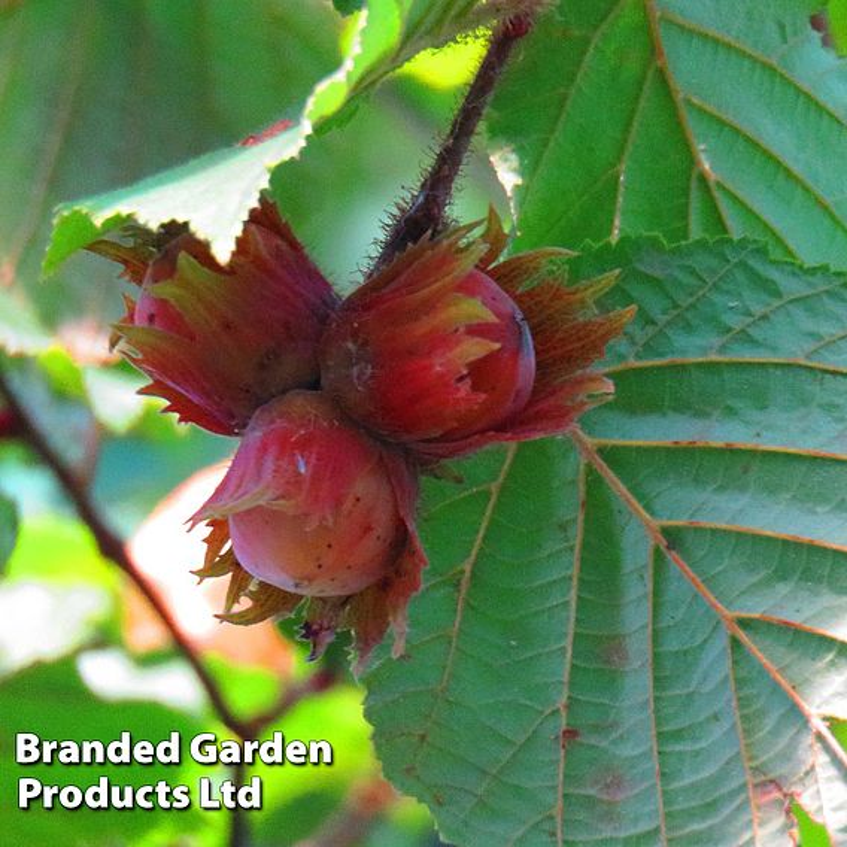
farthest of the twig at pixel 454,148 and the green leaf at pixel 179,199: twig
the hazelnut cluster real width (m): 0.05
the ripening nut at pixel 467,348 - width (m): 0.02
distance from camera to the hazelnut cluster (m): 0.21
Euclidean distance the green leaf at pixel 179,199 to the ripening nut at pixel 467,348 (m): 0.03
